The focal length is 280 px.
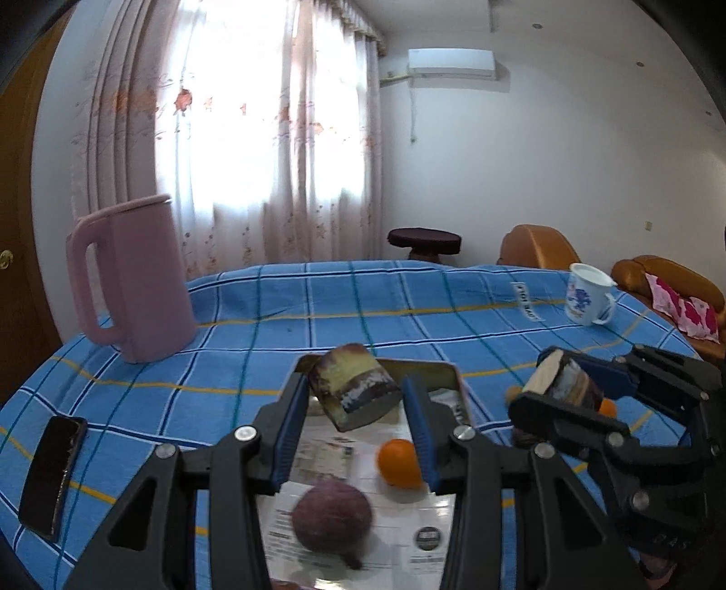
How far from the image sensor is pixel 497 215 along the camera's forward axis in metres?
2.153

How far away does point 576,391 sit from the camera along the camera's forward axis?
0.082 metres

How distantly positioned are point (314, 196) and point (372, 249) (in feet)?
3.158

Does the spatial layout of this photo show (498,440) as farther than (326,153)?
No

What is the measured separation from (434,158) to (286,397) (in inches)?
103.78

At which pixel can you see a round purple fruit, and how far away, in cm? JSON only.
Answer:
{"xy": [331, 518], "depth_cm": 11.0}

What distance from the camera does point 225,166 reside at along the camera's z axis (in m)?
0.983

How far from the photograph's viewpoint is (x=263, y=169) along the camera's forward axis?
1182 mm

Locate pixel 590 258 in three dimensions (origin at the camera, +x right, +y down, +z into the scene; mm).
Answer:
(2213, -484, 1873)

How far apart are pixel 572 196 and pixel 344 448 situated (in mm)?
2755

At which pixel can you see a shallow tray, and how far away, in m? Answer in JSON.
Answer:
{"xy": [447, 376], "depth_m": 0.242}

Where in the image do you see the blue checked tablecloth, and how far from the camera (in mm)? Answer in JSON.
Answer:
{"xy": [317, 309], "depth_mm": 419}

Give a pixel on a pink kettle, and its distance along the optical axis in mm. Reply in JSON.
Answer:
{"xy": [132, 282], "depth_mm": 261}

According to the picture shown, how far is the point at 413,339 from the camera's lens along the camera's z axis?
1.189 feet

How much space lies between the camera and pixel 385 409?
11.1 centimetres

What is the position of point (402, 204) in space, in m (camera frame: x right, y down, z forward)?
(0.447, -1.008, 2.470)

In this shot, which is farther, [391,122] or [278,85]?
[391,122]

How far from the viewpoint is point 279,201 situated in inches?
51.31

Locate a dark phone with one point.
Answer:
(52,474)

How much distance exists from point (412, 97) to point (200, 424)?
2.845m

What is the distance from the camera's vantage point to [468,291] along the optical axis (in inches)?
17.57

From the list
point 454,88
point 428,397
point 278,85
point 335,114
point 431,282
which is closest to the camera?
point 428,397

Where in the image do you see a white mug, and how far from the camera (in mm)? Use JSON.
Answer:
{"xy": [587, 295], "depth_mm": 367}
